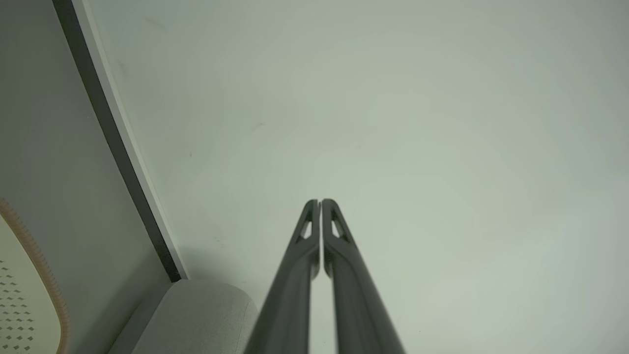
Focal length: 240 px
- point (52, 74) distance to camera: 17.2 inches
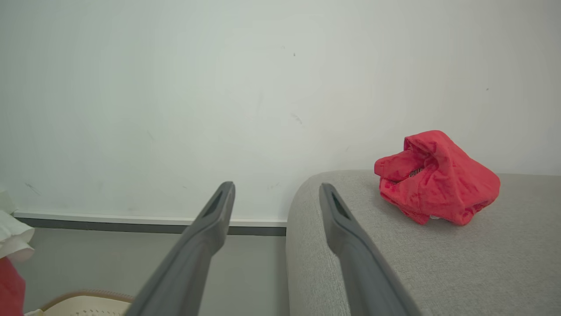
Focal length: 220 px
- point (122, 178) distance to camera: 27.4 inches
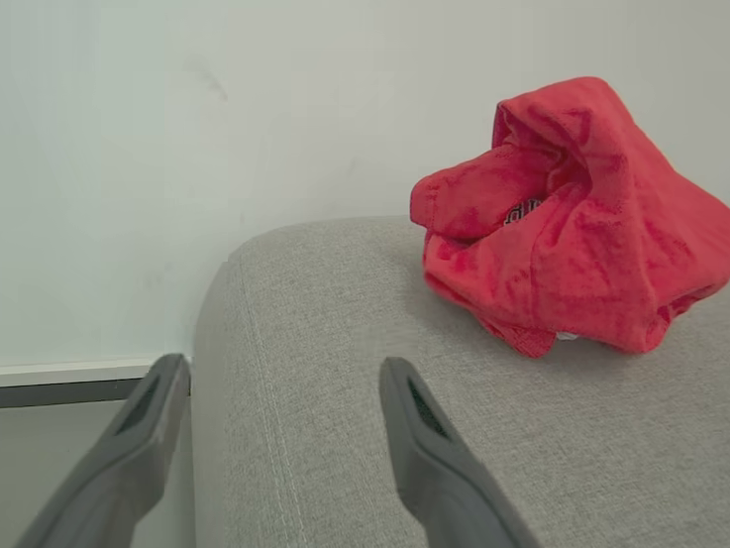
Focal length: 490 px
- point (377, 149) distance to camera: 23.2 inches
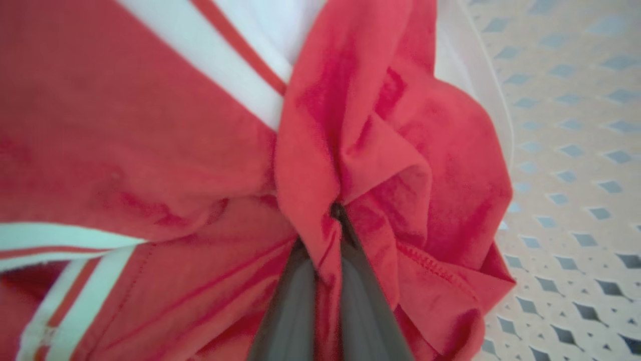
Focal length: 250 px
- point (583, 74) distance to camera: 6.5 inches
